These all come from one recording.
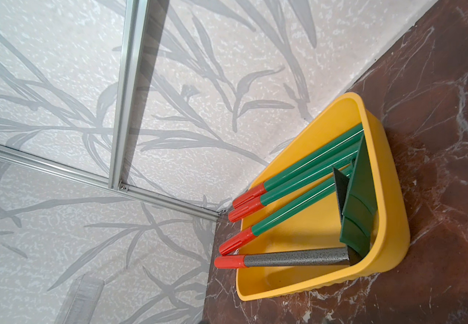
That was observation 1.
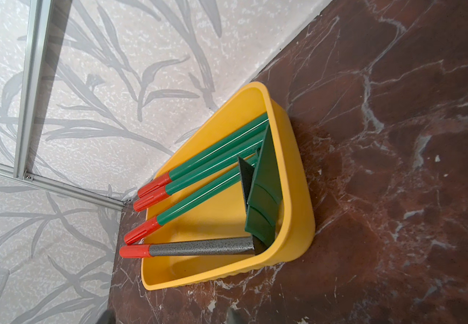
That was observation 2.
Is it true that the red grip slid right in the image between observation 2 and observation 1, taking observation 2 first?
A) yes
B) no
A
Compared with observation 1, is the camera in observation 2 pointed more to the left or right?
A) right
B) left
A
